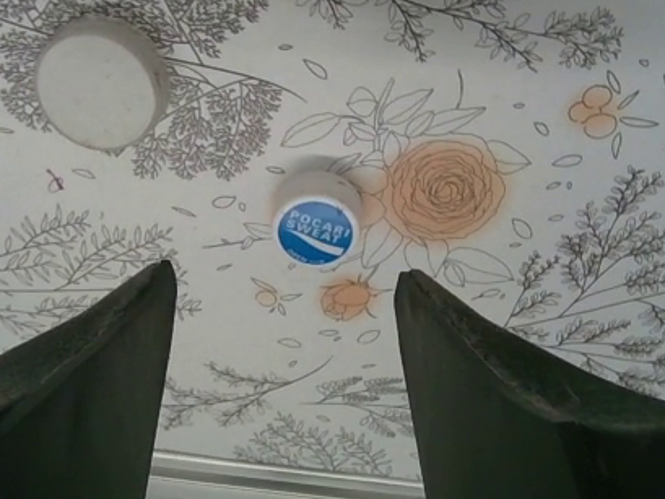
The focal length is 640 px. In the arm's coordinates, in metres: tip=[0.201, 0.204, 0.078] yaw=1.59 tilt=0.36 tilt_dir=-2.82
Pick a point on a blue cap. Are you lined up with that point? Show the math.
Blue cap: pixel (316, 228)
Going straight down, the gripper lands at: (310, 150)
Gap right in the picture ~ 0.004 m
Gap up in the picture ~ -0.021 m
Picture right, in the arm's axes = (cos(yaw), sin(yaw)) = (cos(1.59), sin(1.59)) = (-0.019, 1.000)
Picture up, in the arm's axes = (-sin(yaw), cos(yaw)) = (-1.000, -0.019)
Move = gap right * picture right + gap up * picture up = 0.004 * (-0.019, 1.000) + (-0.021) * (-1.000, -0.019) = (0.021, 0.004) m
Target = tip + move = (0.201, 0.204) + (0.021, 0.004) = (0.222, 0.208) m
Length of the move = sqrt(0.021**2 + 0.004**2) = 0.021 m
Lined up (within 0.02 m)? 0.021 >= 0.02, so no
